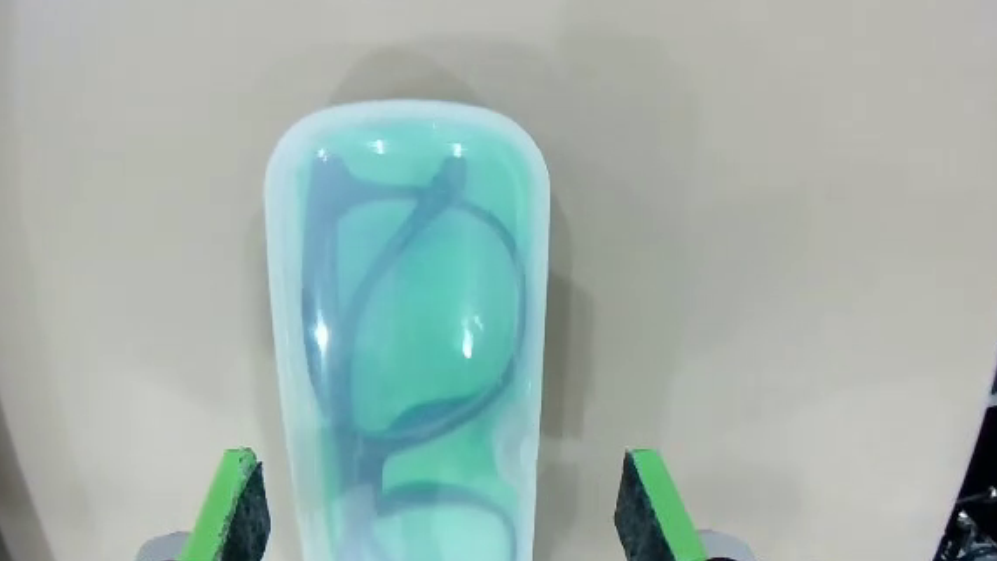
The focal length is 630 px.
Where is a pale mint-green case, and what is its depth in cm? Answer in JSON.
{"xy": [409, 210], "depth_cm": 12.8}
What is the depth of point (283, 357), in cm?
15.0
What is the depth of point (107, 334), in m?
0.163
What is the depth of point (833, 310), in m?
0.161
